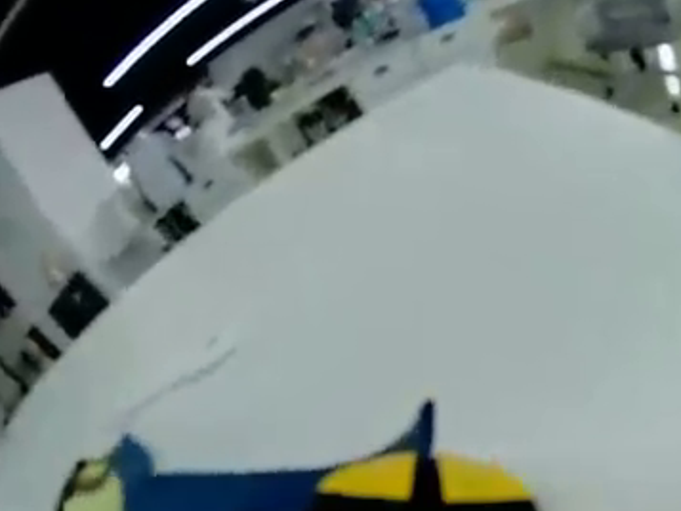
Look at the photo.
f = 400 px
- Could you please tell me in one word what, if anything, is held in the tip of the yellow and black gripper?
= Unclear
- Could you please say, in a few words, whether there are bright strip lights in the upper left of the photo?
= Yes, there are.
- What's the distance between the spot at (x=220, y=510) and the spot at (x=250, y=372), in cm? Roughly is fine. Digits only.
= 14
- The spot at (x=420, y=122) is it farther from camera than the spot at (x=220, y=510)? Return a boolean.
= true
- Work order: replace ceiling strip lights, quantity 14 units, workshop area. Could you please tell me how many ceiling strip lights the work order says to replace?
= The work order says to replace 14 units.
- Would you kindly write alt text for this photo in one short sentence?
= A tilted, blurry view of a broad white surface in a busy indoor workspace.
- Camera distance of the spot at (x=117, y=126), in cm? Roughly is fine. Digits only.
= 538
